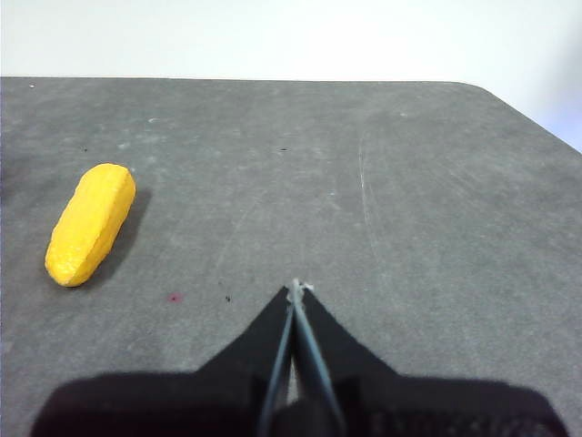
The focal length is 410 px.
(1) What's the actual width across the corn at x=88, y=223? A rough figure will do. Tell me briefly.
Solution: About 42 mm across.
